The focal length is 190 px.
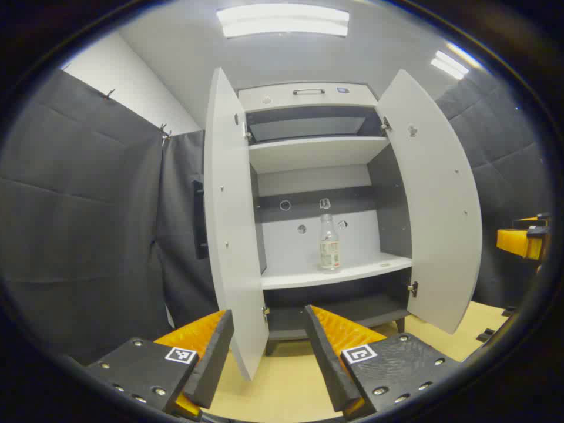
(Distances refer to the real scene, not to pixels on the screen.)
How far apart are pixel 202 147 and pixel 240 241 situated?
1287 millimetres

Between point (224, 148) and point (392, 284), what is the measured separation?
2.752 ft

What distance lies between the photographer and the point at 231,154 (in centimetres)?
37.3

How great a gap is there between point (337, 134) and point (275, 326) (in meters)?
0.996

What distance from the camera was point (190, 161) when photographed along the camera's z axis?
1.290 meters

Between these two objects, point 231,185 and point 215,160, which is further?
point 231,185

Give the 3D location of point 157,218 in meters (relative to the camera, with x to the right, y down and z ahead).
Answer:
(-0.782, 0.045, 0.993)

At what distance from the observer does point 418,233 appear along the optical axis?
1.596 feet

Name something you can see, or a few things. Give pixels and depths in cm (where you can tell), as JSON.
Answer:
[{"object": "cabinet", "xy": [314, 97], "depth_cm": 57.3}, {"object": "bottle", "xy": [329, 244], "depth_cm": 57.6}, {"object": "tabletop", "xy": [281, 382]}]

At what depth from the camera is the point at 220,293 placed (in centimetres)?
25.1

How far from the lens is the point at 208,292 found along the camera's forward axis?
1104 mm

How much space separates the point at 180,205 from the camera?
118.6 centimetres

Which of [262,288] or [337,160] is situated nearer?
[262,288]

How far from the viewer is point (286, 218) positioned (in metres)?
0.830

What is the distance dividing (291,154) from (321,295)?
710 mm

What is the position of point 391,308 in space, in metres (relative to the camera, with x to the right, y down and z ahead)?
(0.434, 0.421, 0.545)

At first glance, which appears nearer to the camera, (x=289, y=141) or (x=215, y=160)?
(x=215, y=160)

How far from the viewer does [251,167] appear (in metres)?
0.707
